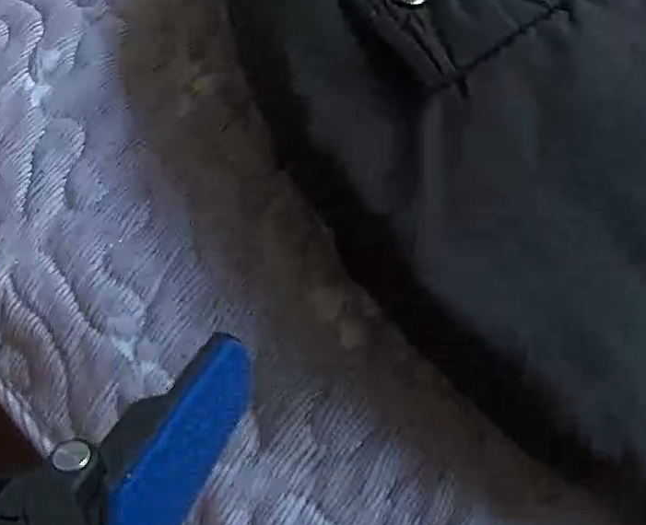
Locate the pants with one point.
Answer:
[616, 151]

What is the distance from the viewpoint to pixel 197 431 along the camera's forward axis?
0.333 ft

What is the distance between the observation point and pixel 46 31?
190 mm

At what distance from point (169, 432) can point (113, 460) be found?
12mm

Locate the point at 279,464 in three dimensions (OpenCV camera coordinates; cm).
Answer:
(-1.5, 5.7, 15.7)

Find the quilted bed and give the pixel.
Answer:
(16, 151)

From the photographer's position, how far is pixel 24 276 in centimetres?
16.3

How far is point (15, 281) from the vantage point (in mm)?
162

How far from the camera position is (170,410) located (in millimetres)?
96

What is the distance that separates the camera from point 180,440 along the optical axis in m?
0.095

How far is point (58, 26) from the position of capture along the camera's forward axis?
191mm

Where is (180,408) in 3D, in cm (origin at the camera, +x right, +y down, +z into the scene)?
(-2.6, 2.5, 9.7)

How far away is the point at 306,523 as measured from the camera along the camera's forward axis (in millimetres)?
152
